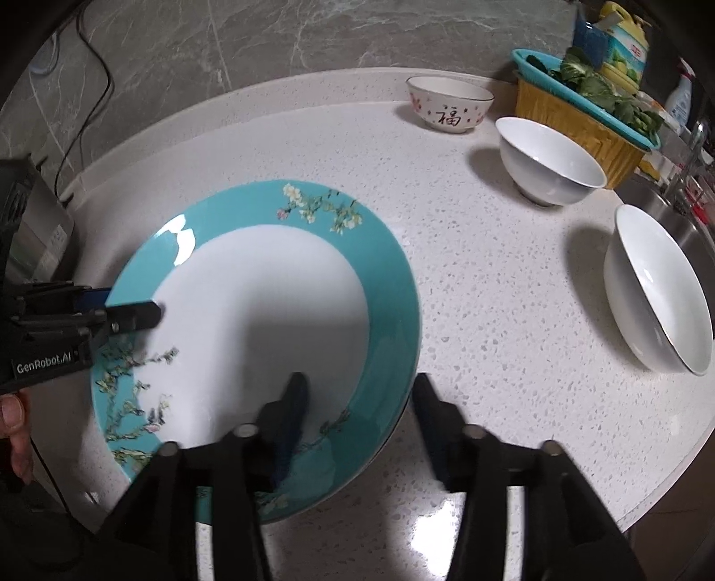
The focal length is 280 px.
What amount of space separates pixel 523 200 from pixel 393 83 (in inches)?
11.15

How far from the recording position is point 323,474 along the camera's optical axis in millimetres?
94

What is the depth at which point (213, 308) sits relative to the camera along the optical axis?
16.4 centimetres

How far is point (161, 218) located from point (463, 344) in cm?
31.4

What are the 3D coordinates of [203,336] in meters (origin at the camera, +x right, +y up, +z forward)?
(-0.099, -0.017, 0.154)

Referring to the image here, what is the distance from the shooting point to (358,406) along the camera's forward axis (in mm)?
122

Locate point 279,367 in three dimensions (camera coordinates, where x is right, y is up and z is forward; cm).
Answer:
(-4.4, -3.2, 14.5)

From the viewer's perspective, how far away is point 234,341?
15.3 centimetres

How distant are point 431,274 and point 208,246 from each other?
169 millimetres

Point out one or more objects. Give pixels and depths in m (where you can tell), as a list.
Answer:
- flowered bowl (449, 103): 0.227 m
- basket (576, 125)
- tabletop (491, 313): 0.157 m

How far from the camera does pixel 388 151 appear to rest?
0.255 meters

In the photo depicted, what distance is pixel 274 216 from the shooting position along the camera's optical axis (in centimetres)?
18.7

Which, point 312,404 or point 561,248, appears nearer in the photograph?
point 312,404

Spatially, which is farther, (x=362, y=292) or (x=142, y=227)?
(x=142, y=227)

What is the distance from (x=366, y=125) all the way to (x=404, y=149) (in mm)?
83

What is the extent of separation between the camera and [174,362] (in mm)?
147

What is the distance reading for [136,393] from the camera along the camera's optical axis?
0.434 feet

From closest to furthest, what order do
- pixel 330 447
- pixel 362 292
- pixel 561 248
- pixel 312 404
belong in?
1. pixel 330 447
2. pixel 312 404
3. pixel 362 292
4. pixel 561 248
